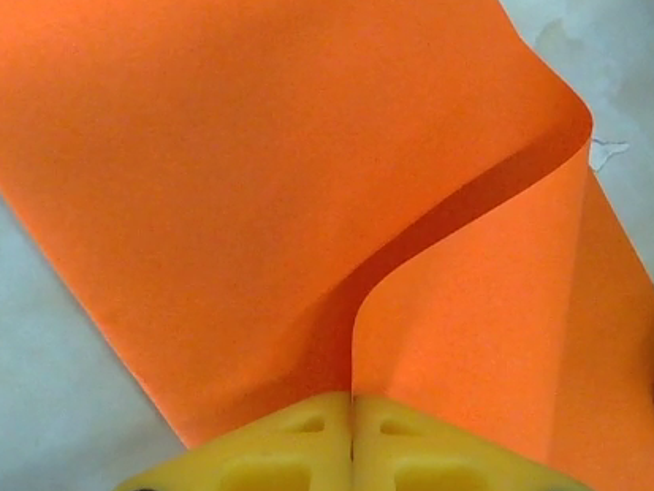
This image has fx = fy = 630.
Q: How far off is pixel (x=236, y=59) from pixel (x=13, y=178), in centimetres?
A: 3.9
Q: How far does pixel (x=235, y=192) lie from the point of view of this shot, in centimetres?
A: 10.2
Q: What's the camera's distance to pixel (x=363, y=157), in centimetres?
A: 11.2
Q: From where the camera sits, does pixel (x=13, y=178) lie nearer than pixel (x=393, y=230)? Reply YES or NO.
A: YES
